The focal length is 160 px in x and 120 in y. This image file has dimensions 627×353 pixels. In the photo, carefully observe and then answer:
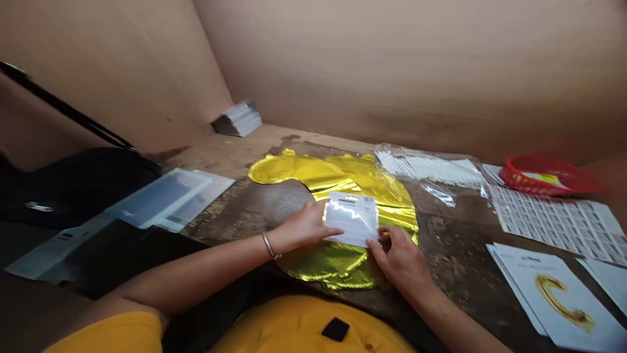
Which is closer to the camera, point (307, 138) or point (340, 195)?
point (340, 195)

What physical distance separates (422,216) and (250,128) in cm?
67.3

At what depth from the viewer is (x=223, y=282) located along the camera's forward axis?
213 millimetres

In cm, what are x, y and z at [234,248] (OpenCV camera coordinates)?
(-10.0, 13.2, 21.5)

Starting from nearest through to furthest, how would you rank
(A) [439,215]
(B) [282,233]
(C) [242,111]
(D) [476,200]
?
(B) [282,233] → (A) [439,215] → (D) [476,200] → (C) [242,111]

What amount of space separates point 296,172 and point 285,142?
0.671ft

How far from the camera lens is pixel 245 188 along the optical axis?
42.1 cm

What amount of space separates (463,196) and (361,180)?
275 mm

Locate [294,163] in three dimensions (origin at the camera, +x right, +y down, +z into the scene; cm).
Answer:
(-4.0, -5.9, 50.1)

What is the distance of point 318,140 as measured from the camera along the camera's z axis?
1.939 feet

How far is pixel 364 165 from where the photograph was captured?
0.491 metres

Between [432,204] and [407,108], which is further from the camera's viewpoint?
[407,108]

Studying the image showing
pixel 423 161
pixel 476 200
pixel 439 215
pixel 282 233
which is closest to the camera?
pixel 282 233

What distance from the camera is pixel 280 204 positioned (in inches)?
15.13

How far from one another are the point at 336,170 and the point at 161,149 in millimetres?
570

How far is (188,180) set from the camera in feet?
1.385

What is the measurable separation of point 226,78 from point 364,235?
2.762ft

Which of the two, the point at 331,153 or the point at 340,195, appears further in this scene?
the point at 331,153

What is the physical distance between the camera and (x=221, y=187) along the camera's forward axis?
1.347 ft

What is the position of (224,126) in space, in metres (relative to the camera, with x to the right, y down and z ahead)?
(-0.318, -0.259, 0.599)

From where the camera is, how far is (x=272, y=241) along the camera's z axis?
22.9 cm

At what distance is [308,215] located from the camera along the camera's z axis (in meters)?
0.275

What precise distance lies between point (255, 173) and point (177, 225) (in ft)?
0.769
